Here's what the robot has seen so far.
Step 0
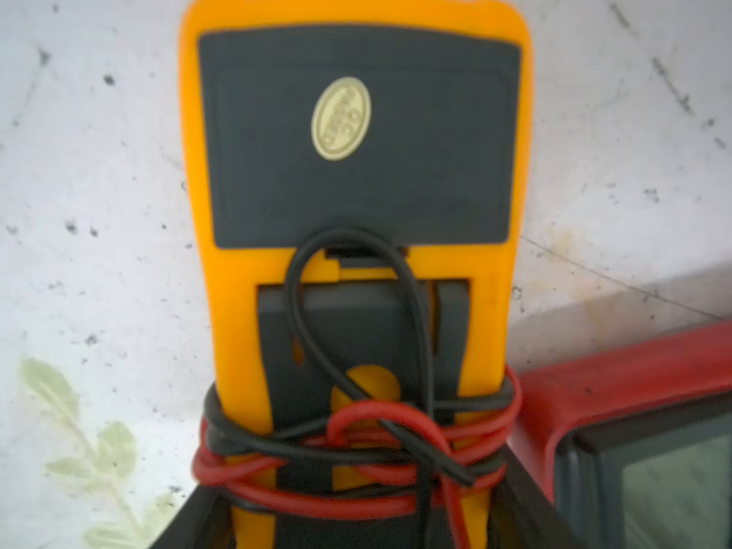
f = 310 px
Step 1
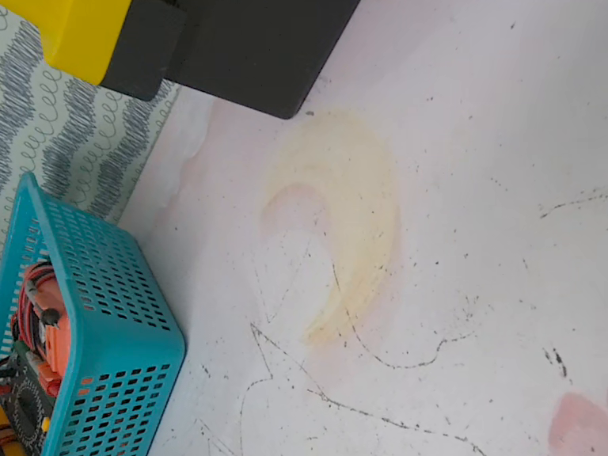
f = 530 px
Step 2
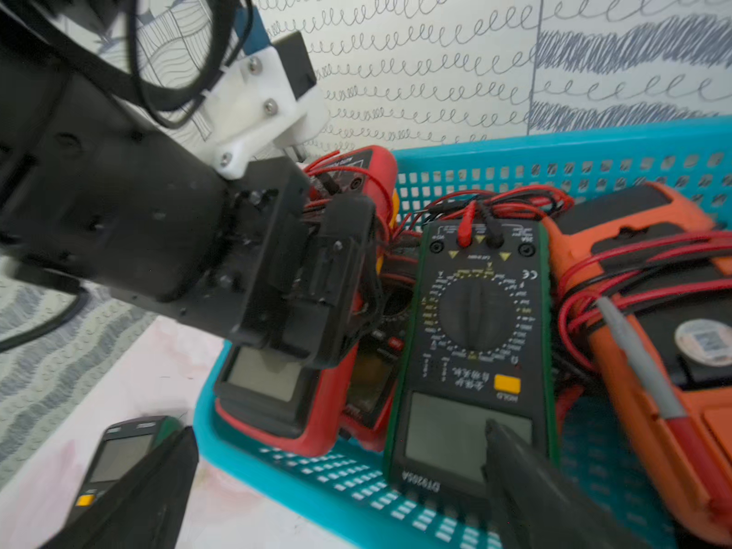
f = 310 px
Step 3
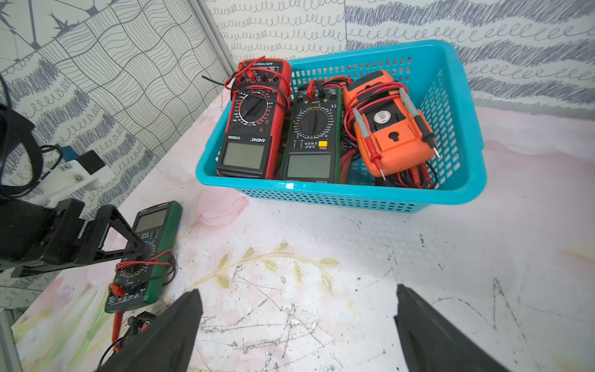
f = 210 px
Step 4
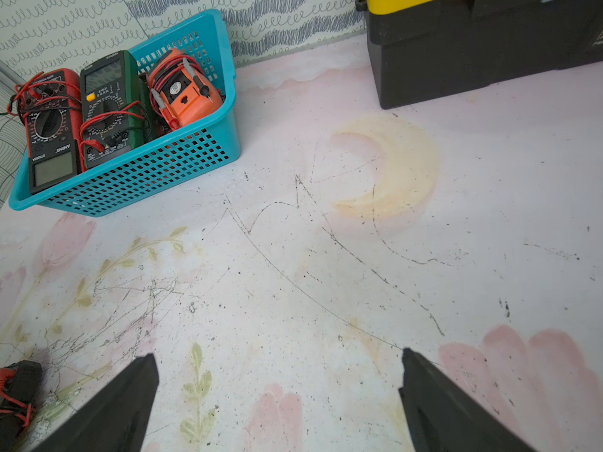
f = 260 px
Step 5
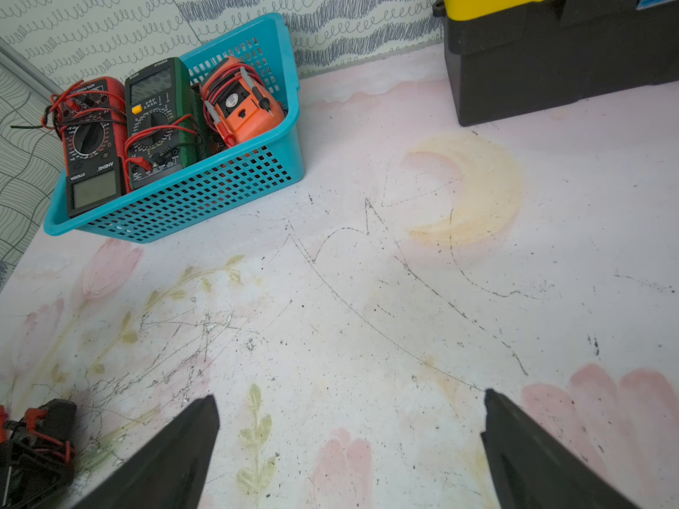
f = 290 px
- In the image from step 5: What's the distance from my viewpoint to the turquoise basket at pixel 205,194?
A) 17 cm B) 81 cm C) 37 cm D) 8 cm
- C
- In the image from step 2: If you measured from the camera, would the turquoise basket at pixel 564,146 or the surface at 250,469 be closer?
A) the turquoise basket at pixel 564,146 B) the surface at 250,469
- B
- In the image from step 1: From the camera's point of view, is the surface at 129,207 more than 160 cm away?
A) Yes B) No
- B
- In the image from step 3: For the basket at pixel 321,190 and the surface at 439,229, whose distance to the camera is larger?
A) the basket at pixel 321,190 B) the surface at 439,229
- B
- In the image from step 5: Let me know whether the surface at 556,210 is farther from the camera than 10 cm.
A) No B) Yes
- B
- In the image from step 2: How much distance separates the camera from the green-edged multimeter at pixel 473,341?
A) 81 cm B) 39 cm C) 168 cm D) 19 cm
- D
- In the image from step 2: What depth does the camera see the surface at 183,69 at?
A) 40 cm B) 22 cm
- A
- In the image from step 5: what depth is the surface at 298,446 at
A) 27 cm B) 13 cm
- A
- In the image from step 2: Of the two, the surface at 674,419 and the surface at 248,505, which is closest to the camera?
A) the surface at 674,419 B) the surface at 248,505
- A
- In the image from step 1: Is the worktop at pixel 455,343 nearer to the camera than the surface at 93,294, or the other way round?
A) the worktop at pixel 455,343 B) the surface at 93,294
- A
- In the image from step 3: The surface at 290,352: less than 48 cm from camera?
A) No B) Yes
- B
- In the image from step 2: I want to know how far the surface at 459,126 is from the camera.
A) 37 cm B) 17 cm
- A
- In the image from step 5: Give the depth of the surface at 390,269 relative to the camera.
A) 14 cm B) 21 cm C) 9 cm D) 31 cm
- D
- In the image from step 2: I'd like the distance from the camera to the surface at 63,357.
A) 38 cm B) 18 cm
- A
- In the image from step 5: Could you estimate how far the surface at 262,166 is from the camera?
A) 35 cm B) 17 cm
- A
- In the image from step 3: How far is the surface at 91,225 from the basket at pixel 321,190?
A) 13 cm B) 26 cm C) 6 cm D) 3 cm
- B
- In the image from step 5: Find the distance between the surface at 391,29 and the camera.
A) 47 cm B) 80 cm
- A
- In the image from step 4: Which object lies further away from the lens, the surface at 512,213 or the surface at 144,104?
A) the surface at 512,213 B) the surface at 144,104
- B
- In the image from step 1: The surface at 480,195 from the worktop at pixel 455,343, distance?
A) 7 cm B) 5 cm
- A
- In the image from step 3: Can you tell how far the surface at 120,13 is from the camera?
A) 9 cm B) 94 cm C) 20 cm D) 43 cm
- D
